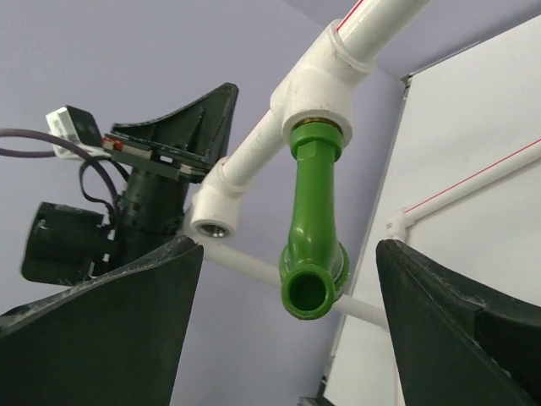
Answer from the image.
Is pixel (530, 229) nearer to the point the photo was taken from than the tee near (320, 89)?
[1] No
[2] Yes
1
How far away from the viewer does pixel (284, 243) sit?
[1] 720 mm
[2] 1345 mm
1
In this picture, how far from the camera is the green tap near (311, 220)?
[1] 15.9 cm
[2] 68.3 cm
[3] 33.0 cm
1
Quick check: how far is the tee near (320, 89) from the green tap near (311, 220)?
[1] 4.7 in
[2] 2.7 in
2
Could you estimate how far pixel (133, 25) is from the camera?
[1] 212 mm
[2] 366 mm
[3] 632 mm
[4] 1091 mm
3
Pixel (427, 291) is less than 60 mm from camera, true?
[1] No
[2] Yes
1
